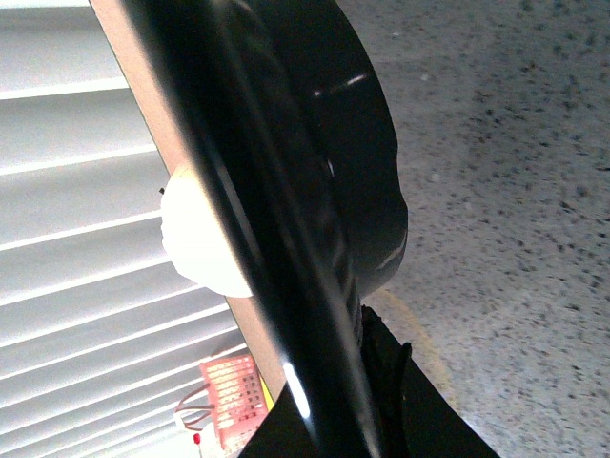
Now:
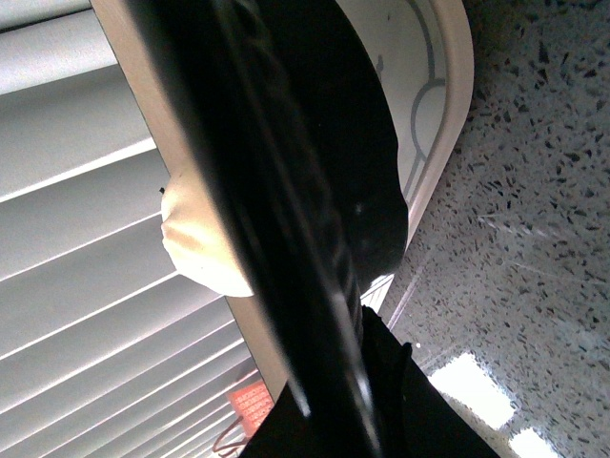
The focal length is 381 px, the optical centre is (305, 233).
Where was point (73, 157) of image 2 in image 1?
[111, 68]
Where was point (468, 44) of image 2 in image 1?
out of view
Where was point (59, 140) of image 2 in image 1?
[103, 52]
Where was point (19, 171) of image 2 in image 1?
[67, 68]
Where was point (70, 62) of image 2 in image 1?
out of view
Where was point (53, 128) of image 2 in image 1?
[100, 42]
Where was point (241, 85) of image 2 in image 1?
on the gripper
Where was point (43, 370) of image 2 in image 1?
[40, 275]
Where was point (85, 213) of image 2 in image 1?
[109, 125]
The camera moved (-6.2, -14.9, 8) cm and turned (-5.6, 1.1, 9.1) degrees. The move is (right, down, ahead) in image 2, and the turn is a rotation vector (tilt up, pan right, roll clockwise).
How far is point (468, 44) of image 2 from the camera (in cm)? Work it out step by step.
Match in image 1: out of view, so can't triangulate
Depth ≈ 9.1 cm
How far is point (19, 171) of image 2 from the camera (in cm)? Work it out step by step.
Match in image 1: (67, 68)
Lens distortion: small
Without the rotation = (67, 68) rotated by (5.6, -1.1, -9.1) degrees = (18, 63)
Parallax in y = 63 − 171 = -108 px
Pixels from centre = 63 − 233 = -170 px
Depth = (focal length × move down − pixels from centre × move ahead) / parallax = (381 × (-14.9) − (-170) × 8) / (-108) = (-5676.9 − (-1360)) / (-108) = -4316.9 / (-108) = 40.0 cm
